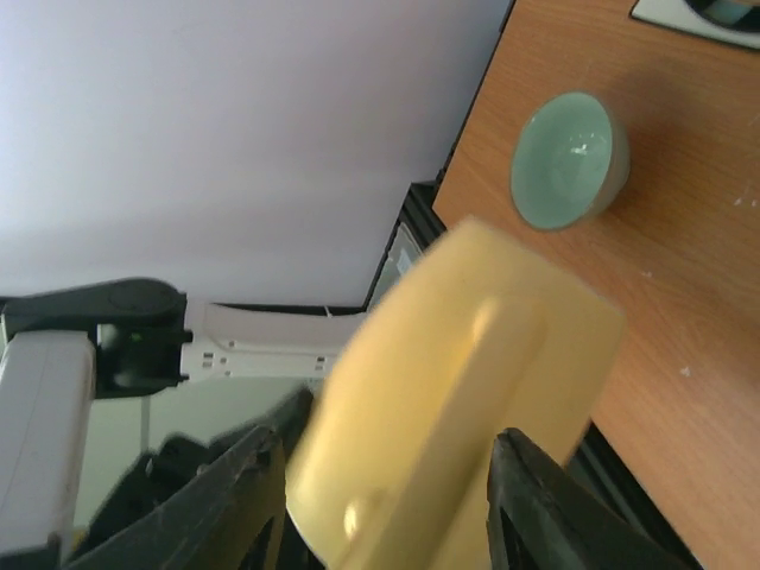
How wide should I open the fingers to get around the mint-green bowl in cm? 11.4 cm
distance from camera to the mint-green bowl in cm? 41.9 cm
